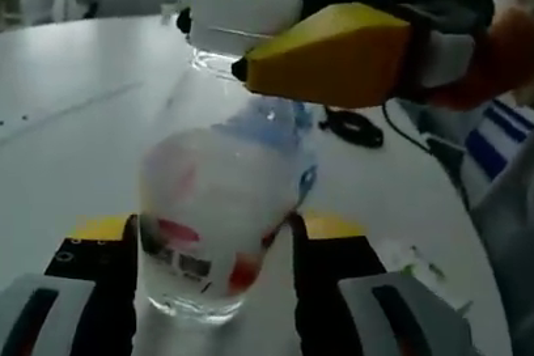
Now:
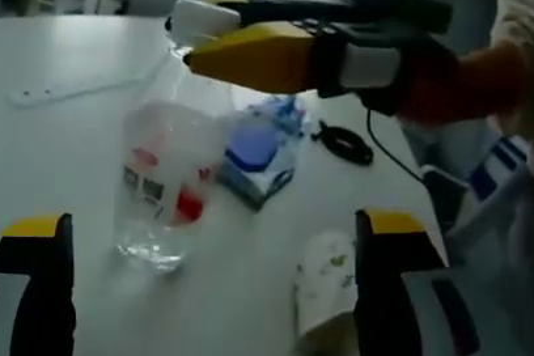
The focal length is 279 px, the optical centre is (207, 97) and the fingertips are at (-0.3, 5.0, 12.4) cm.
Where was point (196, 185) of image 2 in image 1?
[256, 252]
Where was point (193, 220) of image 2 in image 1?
[248, 286]
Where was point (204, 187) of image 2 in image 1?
[265, 250]
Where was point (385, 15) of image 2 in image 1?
out of view
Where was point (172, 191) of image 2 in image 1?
[223, 265]
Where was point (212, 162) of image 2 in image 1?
[275, 220]
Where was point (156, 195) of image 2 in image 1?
[200, 272]
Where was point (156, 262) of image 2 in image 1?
[204, 313]
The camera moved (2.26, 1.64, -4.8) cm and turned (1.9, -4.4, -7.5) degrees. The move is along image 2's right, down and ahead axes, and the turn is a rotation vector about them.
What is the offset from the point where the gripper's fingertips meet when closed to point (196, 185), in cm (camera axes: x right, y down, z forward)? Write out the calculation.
In image 1: (256, 252)
Lens distortion: too large to triangulate
Depth by eye: about 13.3 cm
Right of the camera = (x - centre x) * depth / focal length = (196 - 207) * 13.3 / 279 = -0.5 cm
Down from the camera = (y - centre y) * depth / focal length = (185 - 97) * 13.3 / 279 = 4.2 cm
Offset = (right, down, depth) - fingertips = (-0.5, 4.2, 13.3) - (-0.3, 5.0, 12.4) = (-0.2, -0.8, 0.9) cm
Between the fingers? maybe
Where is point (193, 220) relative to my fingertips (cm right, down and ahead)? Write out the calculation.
In image 1: (248, 286)
Lens distortion: too large to triangulate
Depth by eye: about 14.7 cm
Right of the camera: about -0.8 cm
Down from the camera: about 7.0 cm
Offset = (right, down, depth) - fingertips = (-0.8, 7.0, 14.7) - (-0.3, 5.0, 12.4) = (-0.5, 2.0, 2.3) cm
Between the fingers? no
